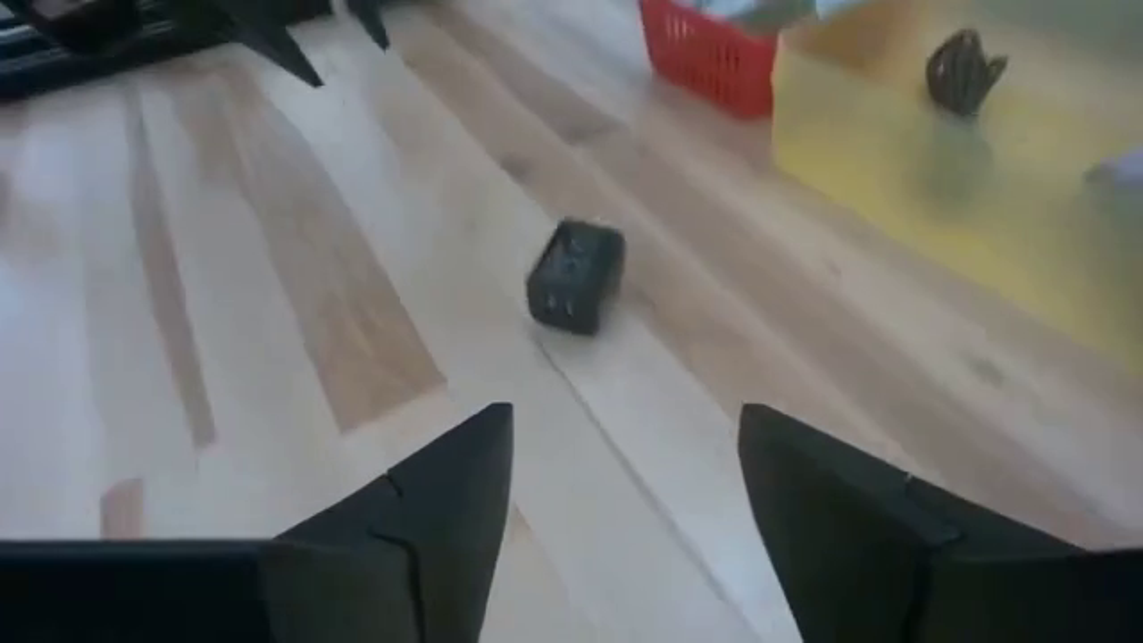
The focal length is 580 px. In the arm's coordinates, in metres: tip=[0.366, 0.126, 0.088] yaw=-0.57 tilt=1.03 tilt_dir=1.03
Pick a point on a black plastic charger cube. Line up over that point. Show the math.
Black plastic charger cube: pixel (577, 274)
Going straight down, the gripper lands at: (620, 578)
Offset right in the image ≈ -0.013 m
Offset up in the image ≈ 0.111 m
Image right, in the arm's axes = (cos(yaw), sin(yaw)) = (cos(-0.57), sin(-0.57)) = (0.842, -0.540)
Image up, in the arm's axes = (-sin(yaw), cos(yaw)) = (0.540, 0.842)
Move = offset right × image right + offset up × image up = -0.013 × (0.842, -0.540) + 0.111 × (0.540, 0.842) = (0.049, 0.100) m
Goal = tip + move = (0.366, 0.126) + (0.049, 0.100) = (0.415, 0.226) m
Length of the move = √(0.049² + 0.100²) = 0.111 m
Already lined up (within 0.02 m)? 0.111 ≥ 0.02, so no
